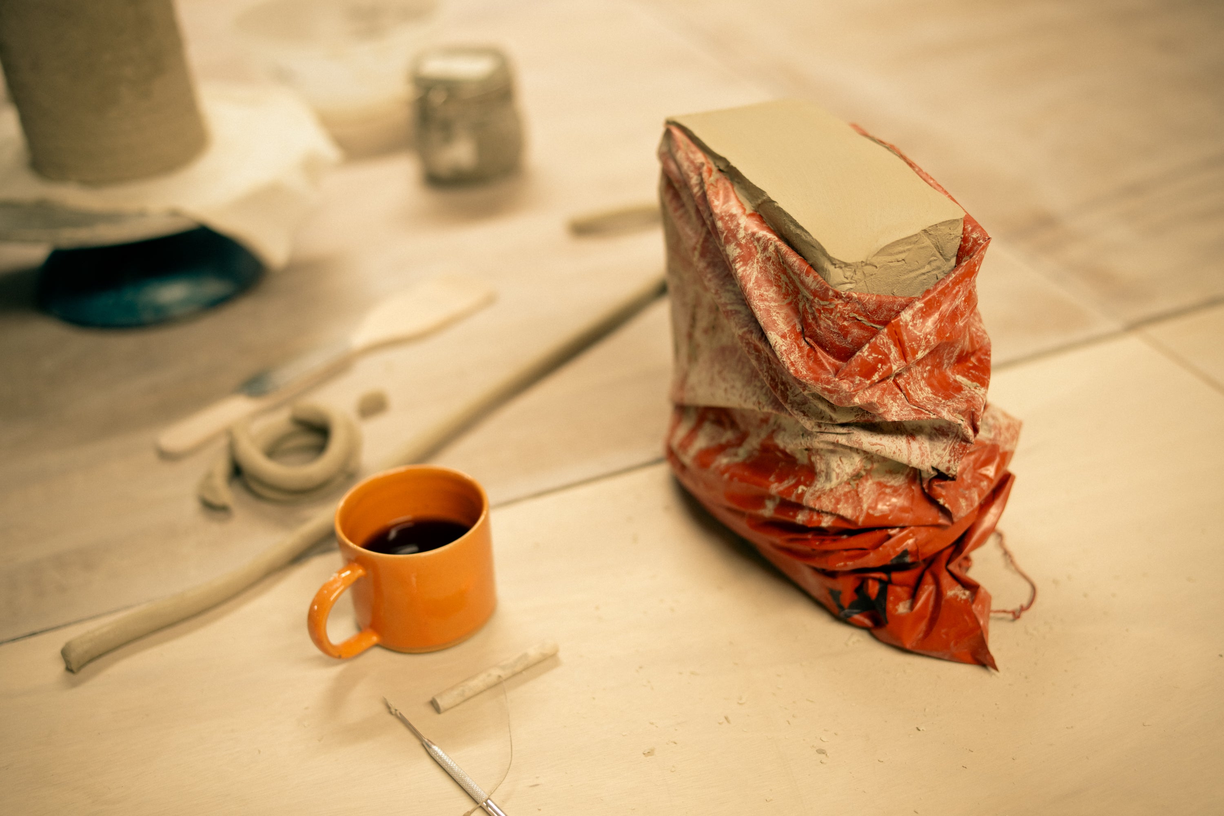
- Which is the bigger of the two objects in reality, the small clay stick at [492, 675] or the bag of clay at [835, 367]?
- In reality, between the small clay stick at [492, 675] and the bag of clay at [835, 367], the bigger object is the bag of clay.
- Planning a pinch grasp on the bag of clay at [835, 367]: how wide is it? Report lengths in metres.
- The bag of clay at [835, 367] is approximately 0.172 metres in width.
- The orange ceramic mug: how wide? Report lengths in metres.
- The breadth of the orange ceramic mug is about 0.093 metres.
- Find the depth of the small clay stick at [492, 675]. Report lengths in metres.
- The small clay stick at [492, 675] has a depth from the camera of 0.650 metres.
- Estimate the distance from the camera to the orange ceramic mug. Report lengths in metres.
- The photo places the orange ceramic mug at a depth of 0.630 metres.
